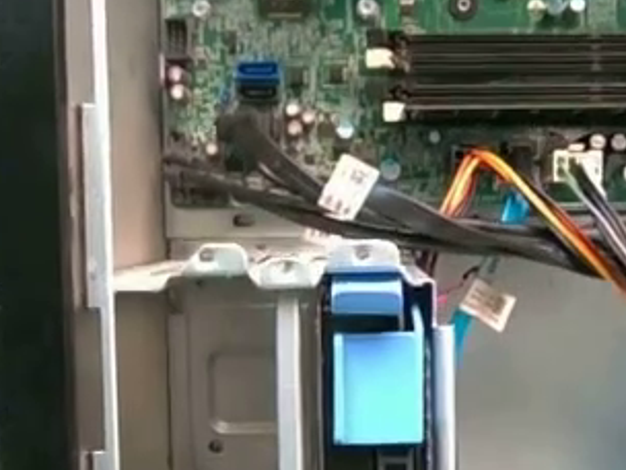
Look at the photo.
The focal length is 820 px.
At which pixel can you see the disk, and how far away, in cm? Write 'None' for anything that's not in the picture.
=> (379, 372), 18.9 centimetres
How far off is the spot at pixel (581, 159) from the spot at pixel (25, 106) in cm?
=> 20.4
